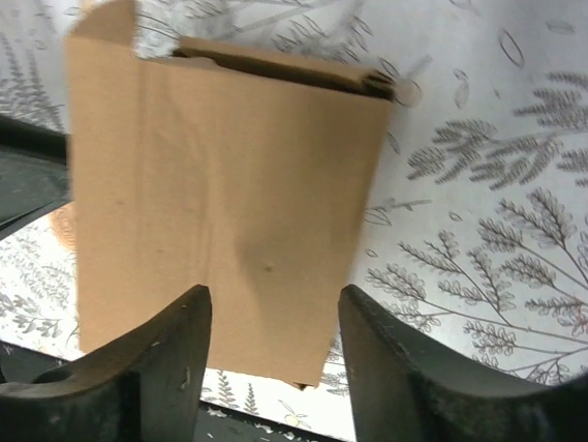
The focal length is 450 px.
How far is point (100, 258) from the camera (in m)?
0.168
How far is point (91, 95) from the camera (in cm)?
14.3
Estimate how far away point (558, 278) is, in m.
0.156
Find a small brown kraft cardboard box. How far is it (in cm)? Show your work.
Location: (228, 134)
Opposite edges: (70, 166), (357, 237)
Size in pixels = √((357 - 70)² + (237 - 166)²) = 296 px
True size ≈ 10.2 cm
Distance = focal length · true size / size in pixels = 450 · 10.2 / 296 = 15.5 cm
